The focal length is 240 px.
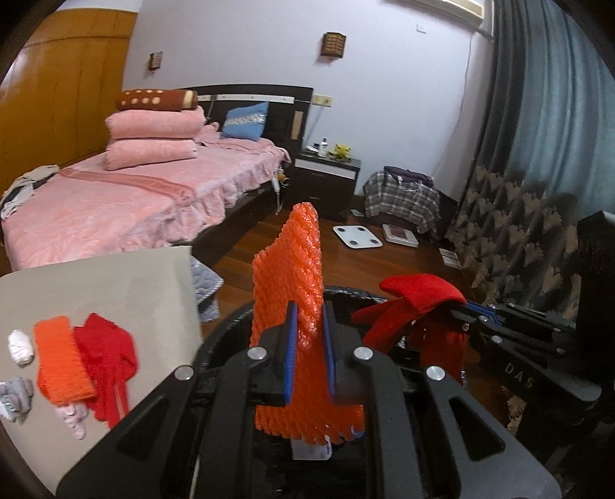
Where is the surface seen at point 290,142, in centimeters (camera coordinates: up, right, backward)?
(93.9, -16.9, -187.8)

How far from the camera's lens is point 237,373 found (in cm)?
6.7

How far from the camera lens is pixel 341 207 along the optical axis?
5.808ft

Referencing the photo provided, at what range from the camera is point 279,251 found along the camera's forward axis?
15.2 cm

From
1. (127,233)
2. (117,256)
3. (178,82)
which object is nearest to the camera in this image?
(117,256)

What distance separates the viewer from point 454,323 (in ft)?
0.428

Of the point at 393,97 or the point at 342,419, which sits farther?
the point at 393,97

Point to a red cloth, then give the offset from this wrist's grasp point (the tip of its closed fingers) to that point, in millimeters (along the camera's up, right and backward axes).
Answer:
(419, 303), offset (1, 72, -9)

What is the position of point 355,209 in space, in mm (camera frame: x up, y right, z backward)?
(387, 410, -2074)

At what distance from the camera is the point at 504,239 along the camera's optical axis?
3.321ft

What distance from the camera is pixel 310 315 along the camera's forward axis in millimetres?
115

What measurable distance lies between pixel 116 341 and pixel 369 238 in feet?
5.302

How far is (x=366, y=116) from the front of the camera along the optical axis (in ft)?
5.586

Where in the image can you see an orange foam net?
(294, 276)

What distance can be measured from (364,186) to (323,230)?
552 mm

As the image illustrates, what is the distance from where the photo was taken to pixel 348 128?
1.787 meters

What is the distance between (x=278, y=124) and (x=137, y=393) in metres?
2.076

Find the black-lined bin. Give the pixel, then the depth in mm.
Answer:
(227, 326), 270 mm

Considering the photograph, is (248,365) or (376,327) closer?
(248,365)

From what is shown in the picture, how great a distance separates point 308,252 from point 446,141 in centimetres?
210.7

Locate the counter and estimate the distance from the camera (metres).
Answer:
(115, 284), 0.296 metres
